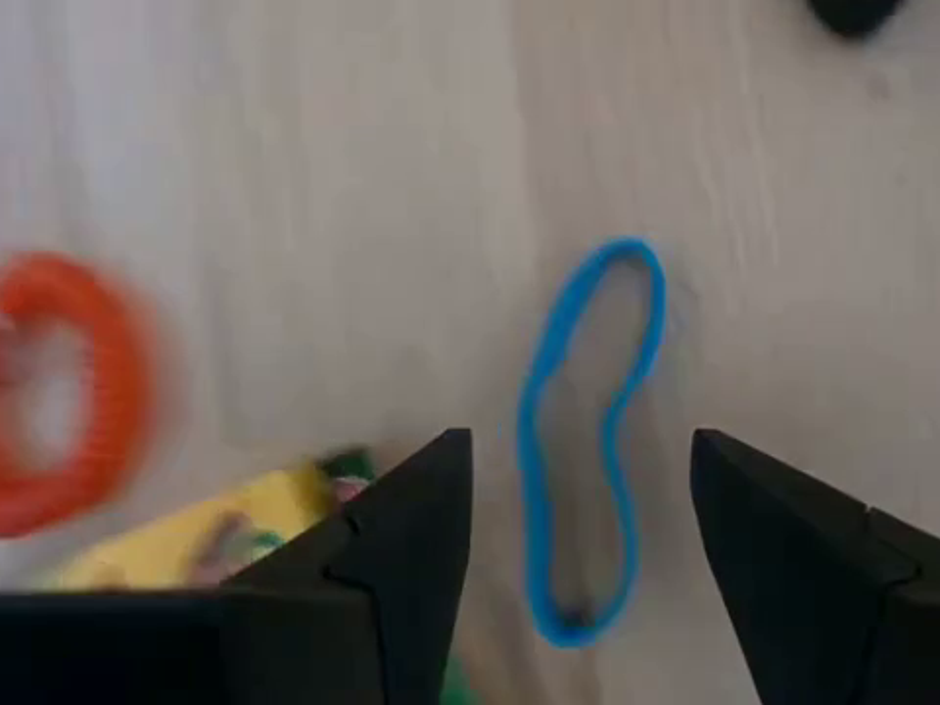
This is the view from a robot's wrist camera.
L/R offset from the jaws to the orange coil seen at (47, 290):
left by 11.0 cm
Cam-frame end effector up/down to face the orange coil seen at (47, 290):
up
